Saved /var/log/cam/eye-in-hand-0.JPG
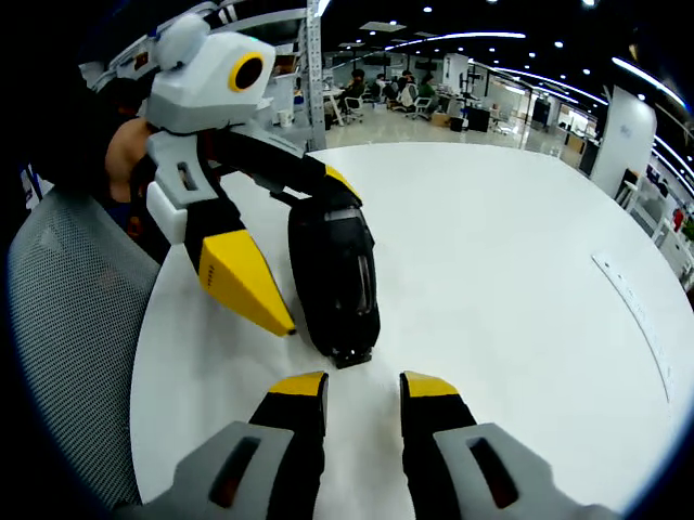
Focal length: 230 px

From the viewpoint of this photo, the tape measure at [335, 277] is 115 mm away.
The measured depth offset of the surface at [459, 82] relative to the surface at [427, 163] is 3324 mm.
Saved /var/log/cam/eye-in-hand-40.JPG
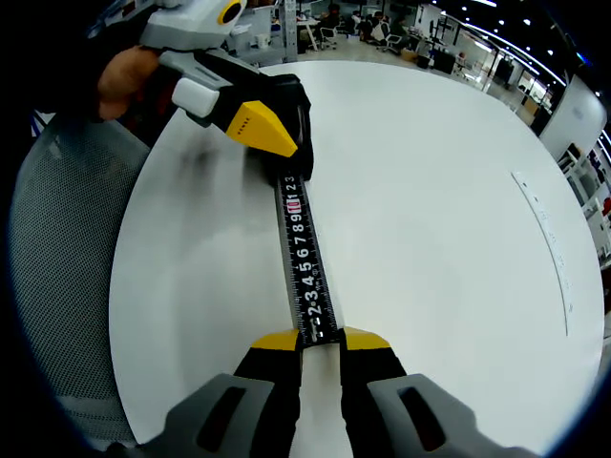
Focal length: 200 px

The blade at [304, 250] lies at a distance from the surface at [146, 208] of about 197 mm.
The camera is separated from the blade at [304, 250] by 134 mm.
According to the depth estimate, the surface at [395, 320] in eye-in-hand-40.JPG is 126 mm from the camera.
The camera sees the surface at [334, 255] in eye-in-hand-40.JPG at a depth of 149 mm.
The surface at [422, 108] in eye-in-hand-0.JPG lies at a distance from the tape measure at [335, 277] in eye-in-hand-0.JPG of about 5314 mm.
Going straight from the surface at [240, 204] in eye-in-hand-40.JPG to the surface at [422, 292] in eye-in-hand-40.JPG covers 168 mm.
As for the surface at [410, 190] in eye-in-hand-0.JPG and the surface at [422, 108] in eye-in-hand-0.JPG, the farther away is the surface at [422, 108] in eye-in-hand-0.JPG.
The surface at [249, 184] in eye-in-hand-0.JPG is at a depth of 354 mm.
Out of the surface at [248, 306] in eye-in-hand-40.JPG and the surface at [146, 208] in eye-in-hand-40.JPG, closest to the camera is the surface at [248, 306] in eye-in-hand-40.JPG.
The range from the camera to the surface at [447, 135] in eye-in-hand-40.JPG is 226 mm.
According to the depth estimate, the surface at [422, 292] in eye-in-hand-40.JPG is 133 mm from the camera.
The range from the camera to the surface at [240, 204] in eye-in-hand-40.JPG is 171 mm.
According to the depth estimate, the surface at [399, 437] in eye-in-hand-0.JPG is 108 mm from the camera.
